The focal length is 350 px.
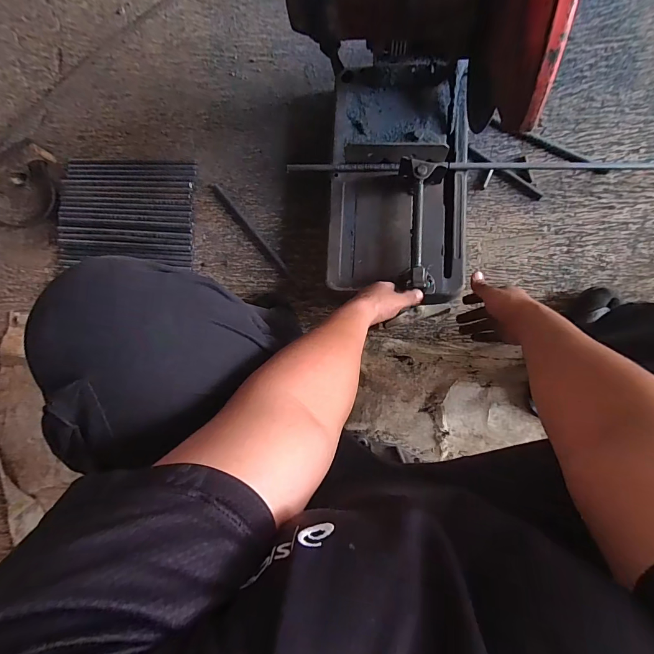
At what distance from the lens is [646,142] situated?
2.229ft

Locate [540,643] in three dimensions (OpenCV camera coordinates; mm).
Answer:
(87, 129, 144)

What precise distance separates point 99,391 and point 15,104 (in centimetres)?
94.0

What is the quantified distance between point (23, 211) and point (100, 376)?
79.5 cm

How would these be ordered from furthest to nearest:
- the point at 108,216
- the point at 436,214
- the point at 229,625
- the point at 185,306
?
the point at 108,216
the point at 436,214
the point at 185,306
the point at 229,625

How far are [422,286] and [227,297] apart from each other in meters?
0.33

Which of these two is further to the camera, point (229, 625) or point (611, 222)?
point (611, 222)

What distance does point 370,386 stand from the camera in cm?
68.5

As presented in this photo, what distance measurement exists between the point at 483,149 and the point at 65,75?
0.94m

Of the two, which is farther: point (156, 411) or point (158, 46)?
point (158, 46)

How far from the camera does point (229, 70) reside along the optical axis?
2.533 feet

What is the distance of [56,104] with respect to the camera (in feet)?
2.62

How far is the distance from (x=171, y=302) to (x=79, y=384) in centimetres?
9.3

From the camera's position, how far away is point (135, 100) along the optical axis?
783mm

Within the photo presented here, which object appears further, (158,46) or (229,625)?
(158,46)

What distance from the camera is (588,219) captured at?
68.5 cm

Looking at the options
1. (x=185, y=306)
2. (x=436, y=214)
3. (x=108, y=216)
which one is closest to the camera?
(x=185, y=306)

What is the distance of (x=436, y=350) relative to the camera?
0.69 meters

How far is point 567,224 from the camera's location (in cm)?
68.9

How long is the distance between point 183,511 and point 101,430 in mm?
139

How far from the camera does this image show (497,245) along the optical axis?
2.289 feet

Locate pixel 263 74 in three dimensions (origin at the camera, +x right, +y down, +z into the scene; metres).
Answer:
(-0.137, -0.549, 0.767)

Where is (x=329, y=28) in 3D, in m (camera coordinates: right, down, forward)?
(0.003, -0.344, 0.407)
